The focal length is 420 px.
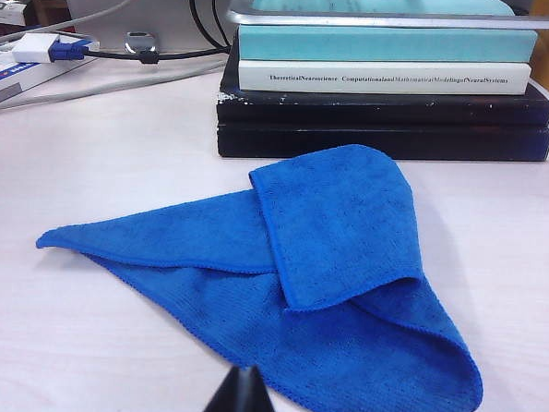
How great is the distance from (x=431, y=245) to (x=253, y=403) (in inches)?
9.35

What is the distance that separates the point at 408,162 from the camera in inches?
14.83

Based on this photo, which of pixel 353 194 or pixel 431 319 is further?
pixel 353 194

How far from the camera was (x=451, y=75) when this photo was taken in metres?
0.365

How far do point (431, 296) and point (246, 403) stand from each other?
165 mm

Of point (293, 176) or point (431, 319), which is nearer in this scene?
point (431, 319)

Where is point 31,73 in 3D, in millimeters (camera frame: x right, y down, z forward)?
(-283, -154, 497)

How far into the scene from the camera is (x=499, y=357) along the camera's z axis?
22.4cm

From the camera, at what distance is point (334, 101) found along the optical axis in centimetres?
36.4

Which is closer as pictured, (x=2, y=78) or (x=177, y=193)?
(x=177, y=193)

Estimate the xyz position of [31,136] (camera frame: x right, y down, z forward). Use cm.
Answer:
(-23.5, -6.7, 41.3)

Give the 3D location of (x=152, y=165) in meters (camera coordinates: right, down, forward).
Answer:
(-0.107, -0.035, 0.371)

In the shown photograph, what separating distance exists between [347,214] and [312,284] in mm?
61

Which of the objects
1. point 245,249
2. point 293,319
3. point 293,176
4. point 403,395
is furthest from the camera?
point 293,176

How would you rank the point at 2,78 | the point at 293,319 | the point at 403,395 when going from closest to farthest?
the point at 403,395
the point at 293,319
the point at 2,78

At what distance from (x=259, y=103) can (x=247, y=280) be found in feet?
0.567

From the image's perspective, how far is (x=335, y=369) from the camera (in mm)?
209

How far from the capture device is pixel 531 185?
348 mm

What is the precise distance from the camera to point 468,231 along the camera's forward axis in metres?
0.303

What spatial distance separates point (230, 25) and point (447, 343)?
495 millimetres

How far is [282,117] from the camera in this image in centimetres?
36.7

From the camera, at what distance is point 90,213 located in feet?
1.051

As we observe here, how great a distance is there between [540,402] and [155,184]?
29.5 cm
